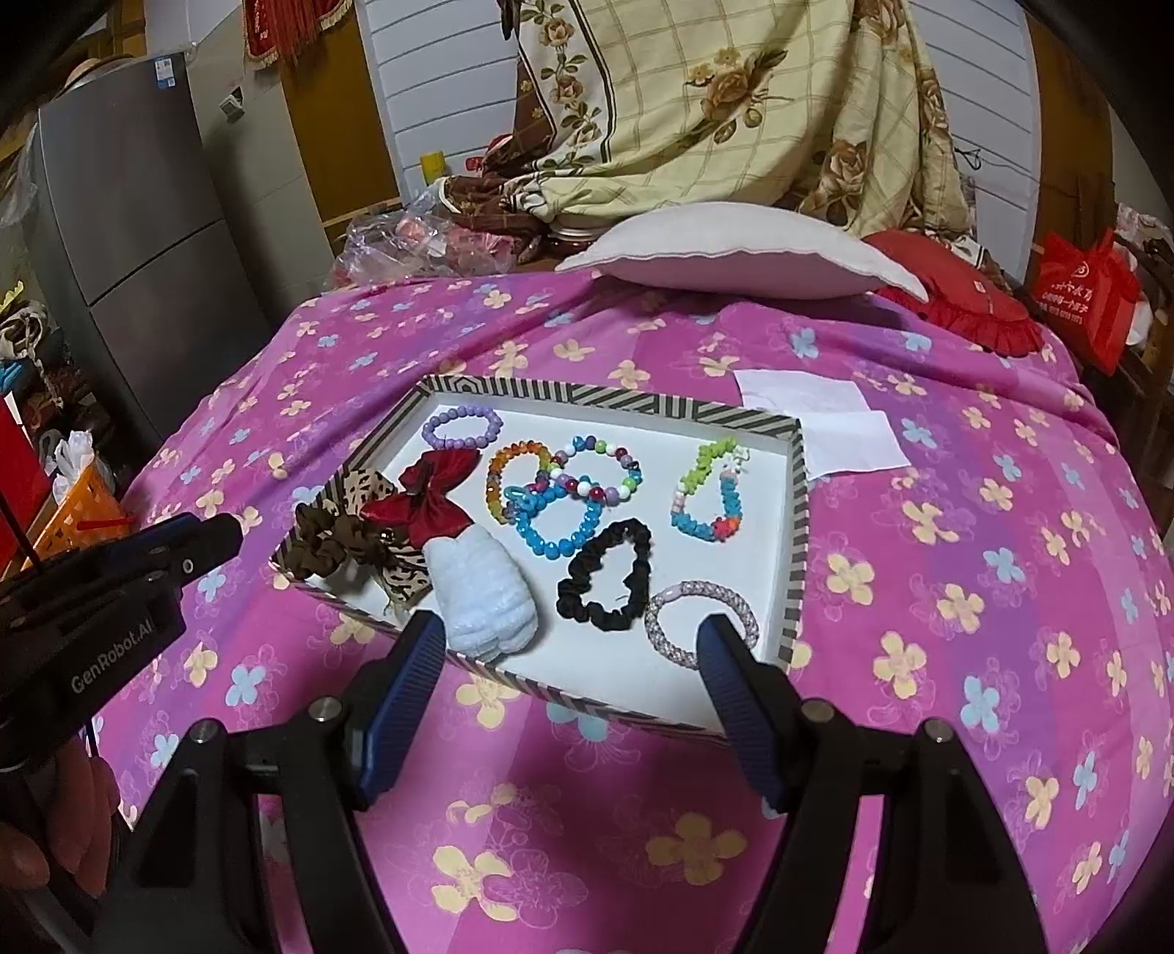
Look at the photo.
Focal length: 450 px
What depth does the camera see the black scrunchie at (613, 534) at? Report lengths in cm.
approximately 27.6 cm
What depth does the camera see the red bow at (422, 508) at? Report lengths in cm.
approximately 29.7 cm
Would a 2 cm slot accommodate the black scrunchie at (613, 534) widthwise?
nope
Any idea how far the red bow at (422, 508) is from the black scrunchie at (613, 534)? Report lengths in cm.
approximately 13.1 cm
